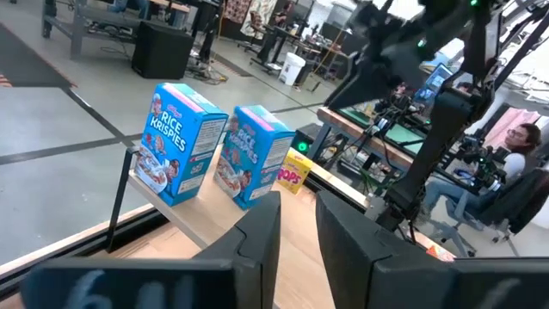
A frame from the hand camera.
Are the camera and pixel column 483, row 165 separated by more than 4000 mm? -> no
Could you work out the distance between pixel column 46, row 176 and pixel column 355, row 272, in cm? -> ~195.9 cm
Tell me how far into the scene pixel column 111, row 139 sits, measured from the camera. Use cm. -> ~205.4 cm
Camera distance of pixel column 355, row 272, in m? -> ~0.066 m
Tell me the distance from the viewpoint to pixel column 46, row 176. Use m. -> ~1.539 m
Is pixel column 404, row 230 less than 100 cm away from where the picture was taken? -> yes
